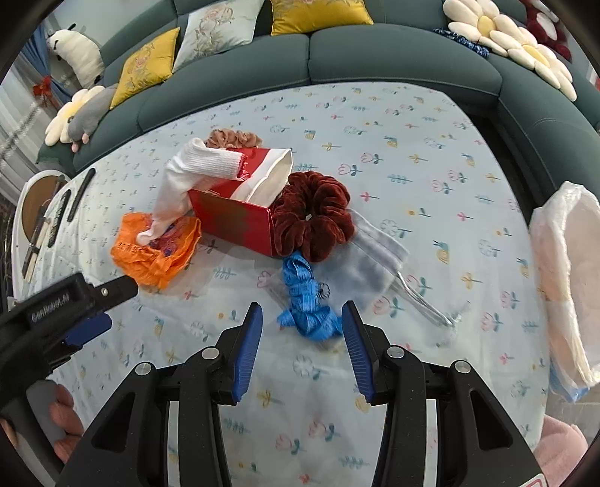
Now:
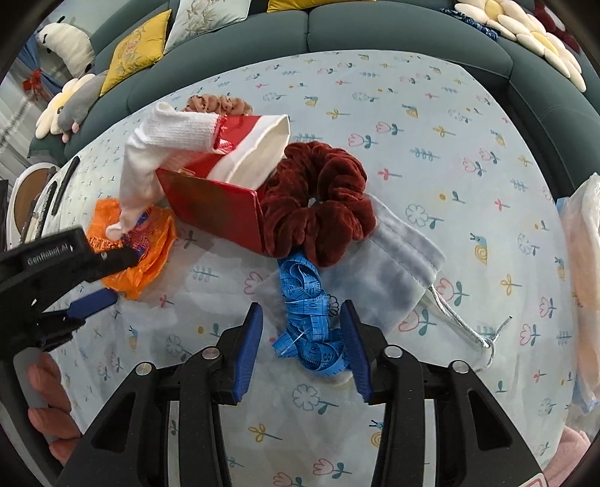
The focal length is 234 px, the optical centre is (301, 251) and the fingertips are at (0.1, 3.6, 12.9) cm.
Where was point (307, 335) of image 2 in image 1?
[301, 309]
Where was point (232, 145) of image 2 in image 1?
[248, 173]
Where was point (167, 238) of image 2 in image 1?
[193, 237]
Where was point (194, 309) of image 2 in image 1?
[215, 300]
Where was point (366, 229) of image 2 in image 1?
[347, 235]
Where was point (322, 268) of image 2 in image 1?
[315, 263]
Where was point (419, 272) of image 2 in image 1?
[387, 263]
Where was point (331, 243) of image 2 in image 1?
[321, 245]
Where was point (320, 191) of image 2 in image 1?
[315, 209]
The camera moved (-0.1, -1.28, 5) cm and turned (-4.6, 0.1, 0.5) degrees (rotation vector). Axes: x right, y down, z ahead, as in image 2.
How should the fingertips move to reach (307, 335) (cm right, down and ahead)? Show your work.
Match in image 1: (301, 309)
Lens distortion: small
With the camera's turn undone = (301, 309) rotated by (4.6, -0.1, -0.5) degrees = (301, 289)
Disparity in y = 289 - 335 = -46 px
Pixels from centre = 289 - 251 = 38 px
Depth = (focal length * move down - pixels from centre * move ahead) / disparity = (234 * (-1.28) - 38 * 5) / (-46) = (-299.52 - 190) / (-46) = -489.52 / (-46) = 10.6 cm
Right of the camera ≈ 0.3 cm
Down from the camera ≈ 4.0 cm
From the fingertips = (right, down, depth) - fingertips = (0.3, 4.0, 10.6) - (0.1, 3.6, 12.9) = (0.2, 0.4, -2.3) cm
Between the fingers? yes
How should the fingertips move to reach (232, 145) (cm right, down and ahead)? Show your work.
Match in image 1: (248, 173)
Lens distortion: too large to triangulate
Depth by eye ≈ 15.1 cm
Right of the camera ≈ -5.0 cm
Down from the camera ≈ -7.7 cm
From the fingertips = (right, down, depth) - fingertips = (-5.0, -7.7, 15.1) - (0.1, 3.6, 12.9) = (-5.1, -11.3, 2.2) cm
Between the fingers? no
